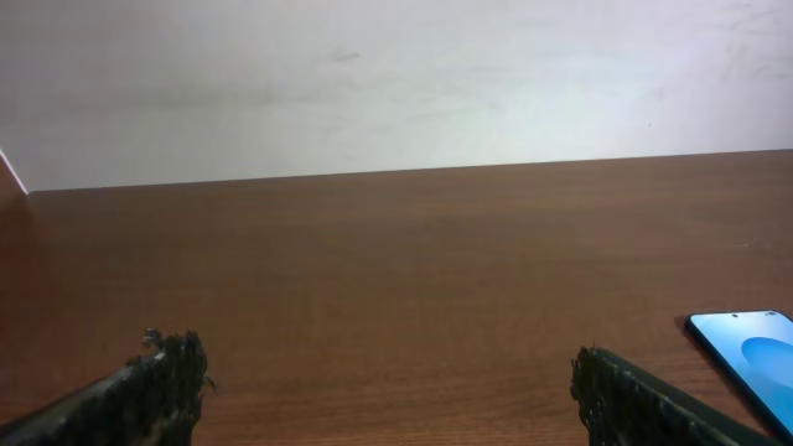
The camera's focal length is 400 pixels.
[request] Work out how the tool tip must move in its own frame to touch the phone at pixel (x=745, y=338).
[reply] Right: 10.6 inches; down: 5.6 inches; forward: 6.6 inches.
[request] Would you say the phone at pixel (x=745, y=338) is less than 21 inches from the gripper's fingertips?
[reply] Yes.
